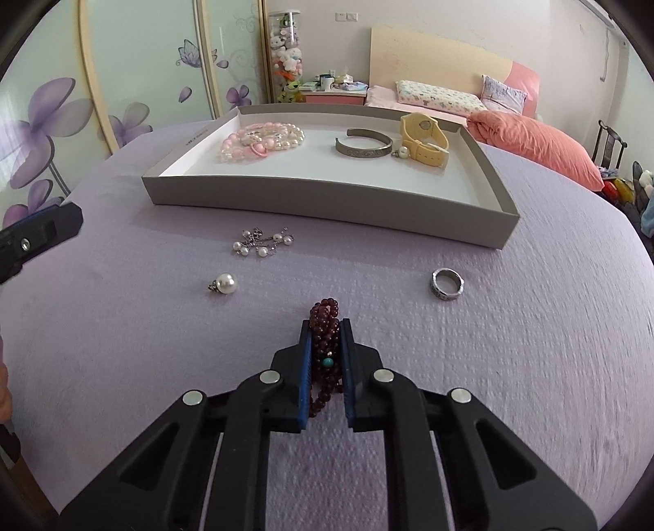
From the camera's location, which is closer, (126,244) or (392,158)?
(126,244)

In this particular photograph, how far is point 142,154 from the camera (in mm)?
322

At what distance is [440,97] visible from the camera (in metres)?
1.279

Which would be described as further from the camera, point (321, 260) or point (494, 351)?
point (321, 260)

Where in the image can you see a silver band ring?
[446, 284]

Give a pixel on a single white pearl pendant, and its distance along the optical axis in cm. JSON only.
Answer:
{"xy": [224, 283], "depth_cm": 14.1}

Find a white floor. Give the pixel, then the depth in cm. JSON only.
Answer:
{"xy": [319, 165], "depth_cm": 23.6}

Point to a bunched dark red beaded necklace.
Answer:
(324, 322)

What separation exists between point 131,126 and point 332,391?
1256 mm

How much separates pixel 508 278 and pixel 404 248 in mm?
83

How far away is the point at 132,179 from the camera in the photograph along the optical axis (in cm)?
26.0

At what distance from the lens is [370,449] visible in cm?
9.1

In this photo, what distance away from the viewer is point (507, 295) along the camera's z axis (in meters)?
0.139

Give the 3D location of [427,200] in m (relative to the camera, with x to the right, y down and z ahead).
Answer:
(0.064, -0.041, 0.147)

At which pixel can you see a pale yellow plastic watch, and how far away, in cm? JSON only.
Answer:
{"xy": [425, 136], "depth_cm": 26.9}

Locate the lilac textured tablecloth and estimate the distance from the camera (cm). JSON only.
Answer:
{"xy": [510, 347], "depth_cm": 11.6}

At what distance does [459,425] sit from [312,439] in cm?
7.0

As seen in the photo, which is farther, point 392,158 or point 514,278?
point 392,158

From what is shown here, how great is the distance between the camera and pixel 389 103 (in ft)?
4.383

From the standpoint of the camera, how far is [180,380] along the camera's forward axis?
10.9 centimetres

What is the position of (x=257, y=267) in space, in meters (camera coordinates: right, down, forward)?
(-0.044, 0.002, 0.158)

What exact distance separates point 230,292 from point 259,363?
1.92 inches

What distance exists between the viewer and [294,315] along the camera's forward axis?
5.36 inches
